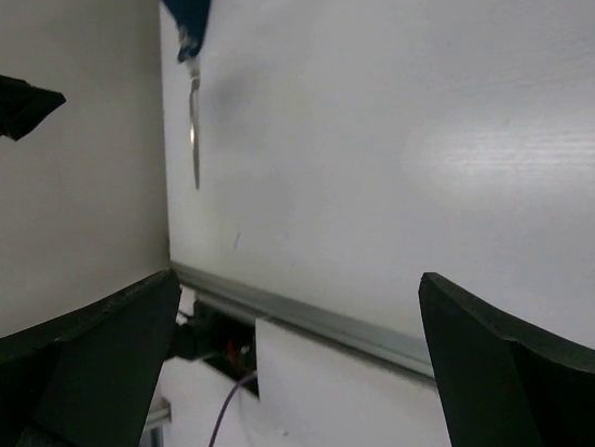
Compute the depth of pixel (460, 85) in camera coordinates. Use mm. 347mm
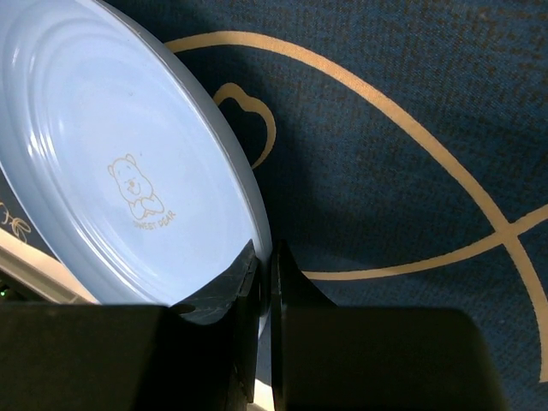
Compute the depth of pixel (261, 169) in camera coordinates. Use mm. 142mm
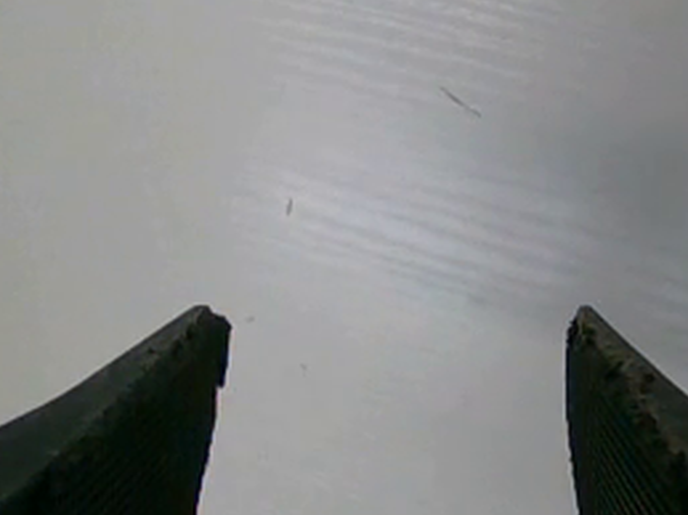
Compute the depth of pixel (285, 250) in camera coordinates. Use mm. 286mm
